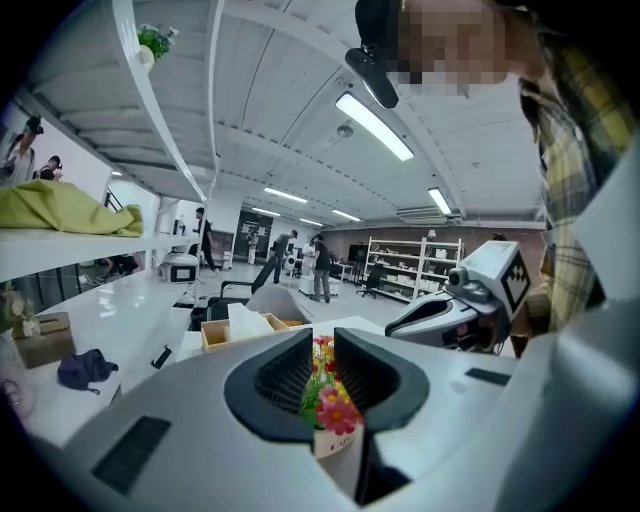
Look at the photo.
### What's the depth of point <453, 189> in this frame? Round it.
~2.2 meters

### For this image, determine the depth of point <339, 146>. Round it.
~2.1 meters

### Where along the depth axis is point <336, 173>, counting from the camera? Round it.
~2.9 meters

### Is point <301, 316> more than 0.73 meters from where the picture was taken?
yes

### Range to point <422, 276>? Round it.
~3.8 meters

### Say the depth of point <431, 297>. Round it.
~0.2 meters

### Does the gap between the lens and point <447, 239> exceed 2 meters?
yes

